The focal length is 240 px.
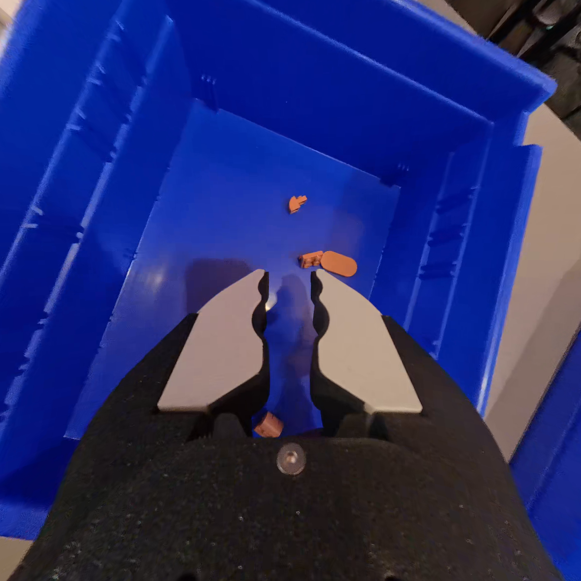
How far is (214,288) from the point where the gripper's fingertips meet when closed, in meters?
0.071

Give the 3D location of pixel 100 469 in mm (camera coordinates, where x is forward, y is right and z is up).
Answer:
(51, -39, -37)

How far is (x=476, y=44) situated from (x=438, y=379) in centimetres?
15.4

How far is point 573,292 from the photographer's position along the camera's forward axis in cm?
24.5

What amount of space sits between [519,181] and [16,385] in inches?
10.37

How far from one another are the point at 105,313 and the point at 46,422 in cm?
6.8

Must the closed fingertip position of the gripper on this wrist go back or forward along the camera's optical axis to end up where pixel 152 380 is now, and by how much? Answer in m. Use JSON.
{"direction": "back", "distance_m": 0.075}

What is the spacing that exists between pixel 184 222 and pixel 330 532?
19.0cm

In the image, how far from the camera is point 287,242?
0.197 meters

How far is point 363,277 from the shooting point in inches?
8.13

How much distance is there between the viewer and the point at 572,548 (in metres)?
0.171

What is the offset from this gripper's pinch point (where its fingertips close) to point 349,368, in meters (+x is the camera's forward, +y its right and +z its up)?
(-0.071, 0.018, -0.033)

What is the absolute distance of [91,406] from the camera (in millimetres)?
167

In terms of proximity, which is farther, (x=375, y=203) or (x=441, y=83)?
(x=375, y=203)

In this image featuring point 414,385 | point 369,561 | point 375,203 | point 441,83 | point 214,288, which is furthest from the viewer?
point 375,203

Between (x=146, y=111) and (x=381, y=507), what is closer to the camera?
(x=381, y=507)

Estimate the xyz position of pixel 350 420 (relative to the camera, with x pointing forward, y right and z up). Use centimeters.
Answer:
(6.0, 1.5, -3.2)

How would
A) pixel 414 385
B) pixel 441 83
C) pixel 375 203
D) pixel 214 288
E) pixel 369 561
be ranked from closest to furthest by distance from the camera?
pixel 369 561 < pixel 414 385 < pixel 441 83 < pixel 214 288 < pixel 375 203

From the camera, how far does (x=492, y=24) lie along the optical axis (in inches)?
49.13

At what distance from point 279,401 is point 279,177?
7.04 inches

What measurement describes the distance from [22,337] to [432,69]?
242 mm

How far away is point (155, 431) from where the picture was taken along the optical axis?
5.7 cm

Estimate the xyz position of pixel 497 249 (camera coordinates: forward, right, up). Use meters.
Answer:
(0.120, 0.102, 0.020)

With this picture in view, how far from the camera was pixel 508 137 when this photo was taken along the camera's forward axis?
132mm

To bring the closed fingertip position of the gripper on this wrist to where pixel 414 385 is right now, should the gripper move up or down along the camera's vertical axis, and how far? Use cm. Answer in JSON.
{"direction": "down", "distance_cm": 3.7}

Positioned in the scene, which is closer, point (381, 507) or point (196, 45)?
point (381, 507)

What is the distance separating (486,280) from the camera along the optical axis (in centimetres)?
12.0
